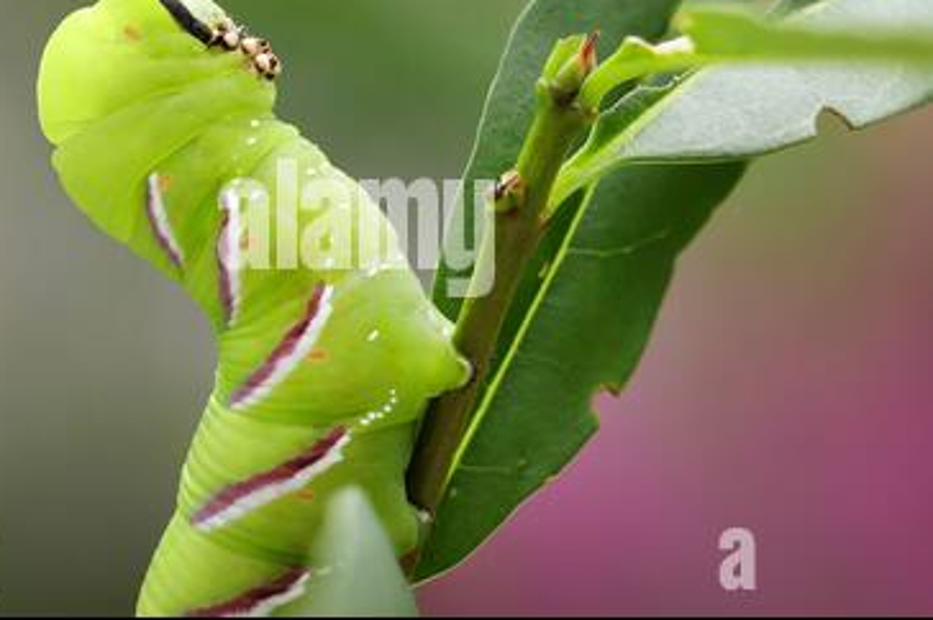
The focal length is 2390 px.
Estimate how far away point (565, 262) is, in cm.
18.6
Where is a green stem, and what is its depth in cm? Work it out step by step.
Position in the image: (501, 265)
Edge pixels: (419, 505), (577, 44)
Apparent size = sqrt((577 - 419)^2 + (505 - 44)^2) = 487 px
True size: about 3.3 cm
Depth = focal length * true size / apparent size = 2390 * 3.3 / 487 = 16.2 cm
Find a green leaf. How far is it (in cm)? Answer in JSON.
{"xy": [355, 567], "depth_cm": 13.9}
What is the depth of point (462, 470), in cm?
18.2
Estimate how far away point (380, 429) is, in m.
0.180
